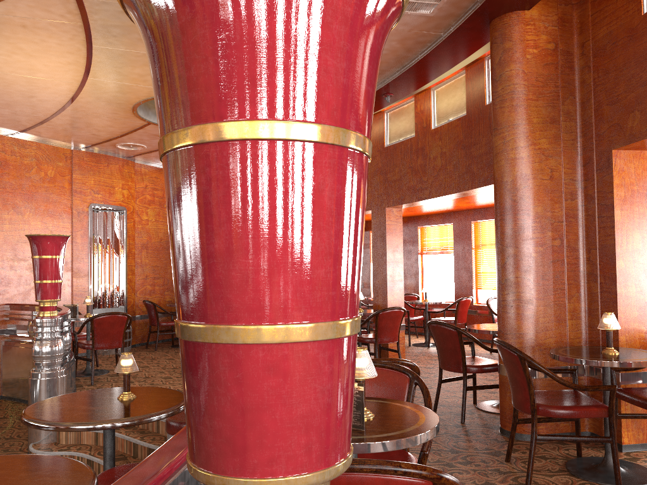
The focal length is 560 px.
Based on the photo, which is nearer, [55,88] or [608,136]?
[608,136]

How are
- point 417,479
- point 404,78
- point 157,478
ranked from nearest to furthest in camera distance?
point 157,478, point 417,479, point 404,78

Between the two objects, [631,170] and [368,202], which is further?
[368,202]

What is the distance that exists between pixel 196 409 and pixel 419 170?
6.19m

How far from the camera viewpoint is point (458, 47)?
481 cm

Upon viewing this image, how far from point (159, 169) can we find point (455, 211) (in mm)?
5340

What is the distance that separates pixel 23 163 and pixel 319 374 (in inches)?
333

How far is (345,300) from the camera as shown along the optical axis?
26.9 inches

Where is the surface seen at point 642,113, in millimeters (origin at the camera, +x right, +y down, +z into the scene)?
(2025, -869, 3552)

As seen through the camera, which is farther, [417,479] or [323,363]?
[417,479]

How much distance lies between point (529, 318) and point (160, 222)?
7567 mm

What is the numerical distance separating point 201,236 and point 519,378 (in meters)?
3.09

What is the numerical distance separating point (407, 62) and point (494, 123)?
1.38 metres

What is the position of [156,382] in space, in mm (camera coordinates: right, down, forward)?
(-1915, 1514, 6419)

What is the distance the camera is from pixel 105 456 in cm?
300

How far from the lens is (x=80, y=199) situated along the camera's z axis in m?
8.60

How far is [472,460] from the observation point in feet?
12.0

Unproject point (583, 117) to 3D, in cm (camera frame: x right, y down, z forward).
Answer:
(192, -98, 414)

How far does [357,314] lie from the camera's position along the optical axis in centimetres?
72

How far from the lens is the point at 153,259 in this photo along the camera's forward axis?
32.6 feet

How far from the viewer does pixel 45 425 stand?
2.65 metres

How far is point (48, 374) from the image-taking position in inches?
200

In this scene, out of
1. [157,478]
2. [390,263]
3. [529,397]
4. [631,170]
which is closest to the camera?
[157,478]
